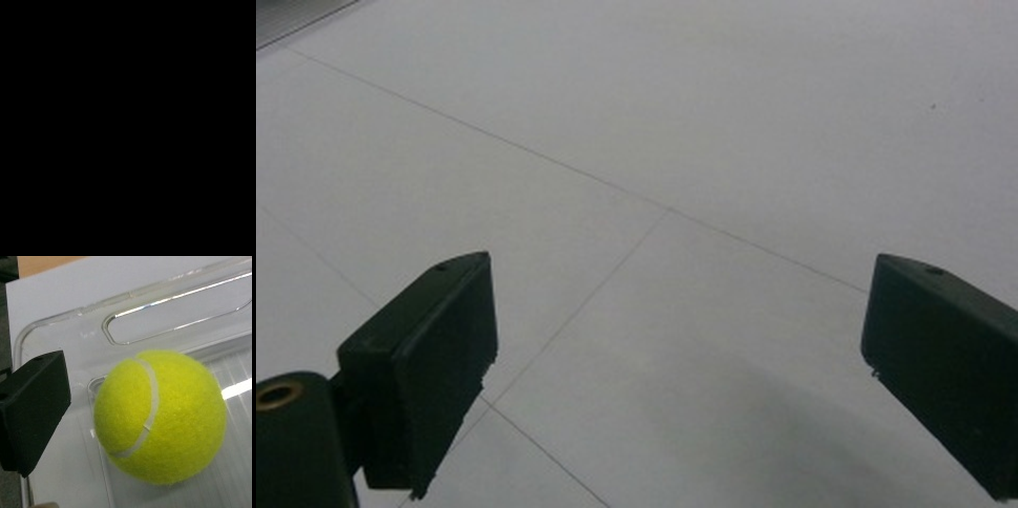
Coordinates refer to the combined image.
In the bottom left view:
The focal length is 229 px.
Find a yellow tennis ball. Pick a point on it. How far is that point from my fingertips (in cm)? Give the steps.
Where the fingertips would meet: at (163, 372), depth: about 10.8 cm
Yellow tennis ball: at (160, 416), depth: about 8.8 cm
Ahead = object depth - fingertip depth = 8.8 - 10.8 = -2.0 cm
Right of the fingertips: about -0.2 cm
Down from the fingertips: about 1.8 cm
Distance = sqrt(ahead^2 + right^2 + down^2) = sqrt((-2.0)^2 + (-0.2)^2 + 1.8^2) = 2.7 cm
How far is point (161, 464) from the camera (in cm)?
9.2
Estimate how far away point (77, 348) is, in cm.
14.0
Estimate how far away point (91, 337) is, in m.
0.128
